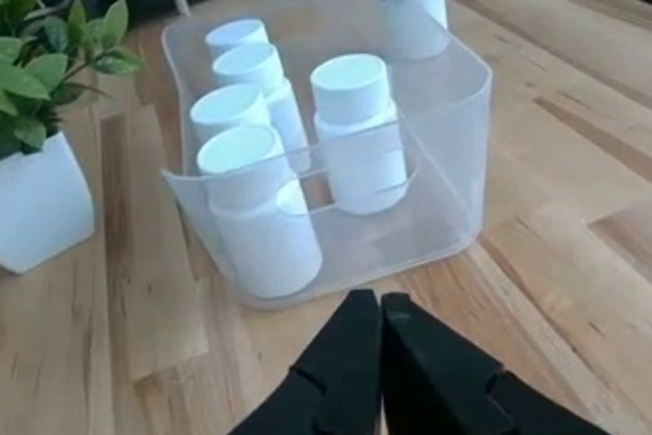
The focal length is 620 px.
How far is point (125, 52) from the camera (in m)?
0.318
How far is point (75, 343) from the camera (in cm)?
29.5
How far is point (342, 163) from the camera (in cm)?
24.3
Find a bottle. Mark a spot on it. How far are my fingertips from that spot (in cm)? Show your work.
Where the fingertips would meet: at (388, 313), depth: about 10.9 cm
Bottle: at (357, 110), depth: about 28.5 cm
Ahead = object depth - fingertip depth = 28.5 - 10.9 = 17.6 cm
Right of the fingertips: about 0.3 cm
Down from the fingertips: about -6.4 cm
Distance = sqrt(ahead^2 + right^2 + down^2) = sqrt(17.6^2 + 0.3^2 + (-6.4)^2) = 18.7 cm
